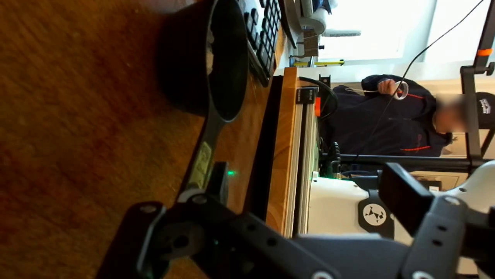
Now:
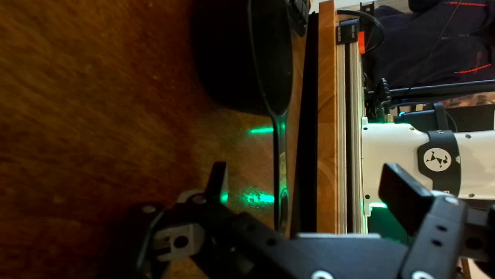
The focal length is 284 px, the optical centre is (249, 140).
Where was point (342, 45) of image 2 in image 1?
[301, 105]
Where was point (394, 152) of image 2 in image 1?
[338, 204]
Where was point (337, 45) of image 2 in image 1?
[296, 104]
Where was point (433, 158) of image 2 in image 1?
[371, 212]
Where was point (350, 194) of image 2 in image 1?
hidden
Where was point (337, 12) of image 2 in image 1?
[299, 78]
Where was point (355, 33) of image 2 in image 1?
[312, 97]
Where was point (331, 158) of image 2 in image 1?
[281, 202]
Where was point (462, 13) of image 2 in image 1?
[406, 101]
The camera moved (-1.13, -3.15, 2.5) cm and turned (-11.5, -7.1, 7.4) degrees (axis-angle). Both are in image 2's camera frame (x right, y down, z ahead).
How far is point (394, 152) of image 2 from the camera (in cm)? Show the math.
Same point in image 1: (338, 204)
Lens distortion: small
Without the rotation = (338, 204) rotated by (11.5, 7.1, -7.4) degrees = (380, 133)
Shift in y = 133 − 152 = -19 px
Pixels from centre = 133 − 140 = -7 px
Depth = (focal length × move down − pixels from centre × move ahead) / shift = (284 × (-3.15) − (-7) × 2.5) / (-19) = (-894.6 − (-17.5)) / (-19) = -877.1 / (-19) = 46.2 cm
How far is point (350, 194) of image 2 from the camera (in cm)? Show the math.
Same point in image 1: hidden, so can't triangulate
Depth ≈ 46.5 cm
